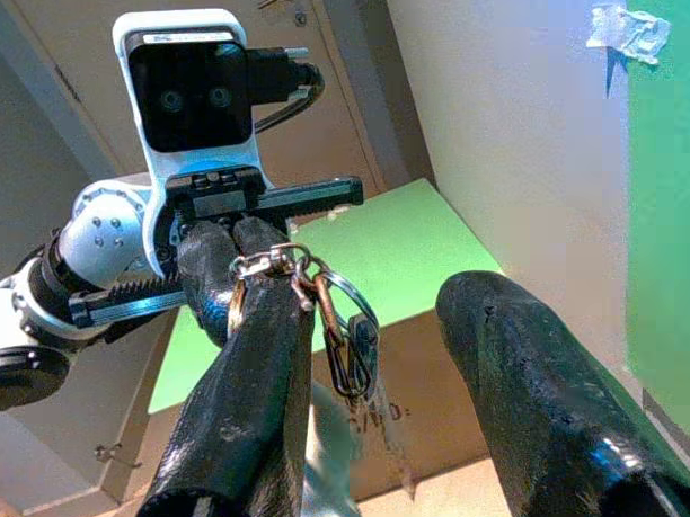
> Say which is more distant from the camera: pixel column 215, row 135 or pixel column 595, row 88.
Pixel column 595, row 88.
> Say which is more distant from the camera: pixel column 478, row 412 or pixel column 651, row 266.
Pixel column 651, row 266.
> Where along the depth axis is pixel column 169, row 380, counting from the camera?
33.9 inches.
